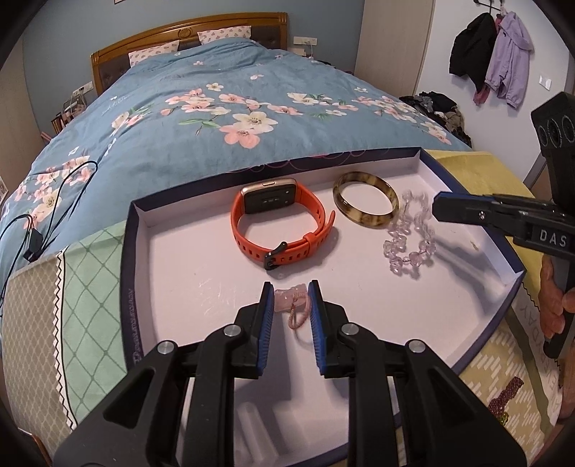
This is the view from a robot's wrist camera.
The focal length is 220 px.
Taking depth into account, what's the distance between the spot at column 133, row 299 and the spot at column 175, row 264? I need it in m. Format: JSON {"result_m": 0.043}
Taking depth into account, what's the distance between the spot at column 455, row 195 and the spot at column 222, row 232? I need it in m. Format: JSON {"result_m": 0.173}
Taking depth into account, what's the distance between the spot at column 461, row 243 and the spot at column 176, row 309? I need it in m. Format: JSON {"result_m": 0.248}
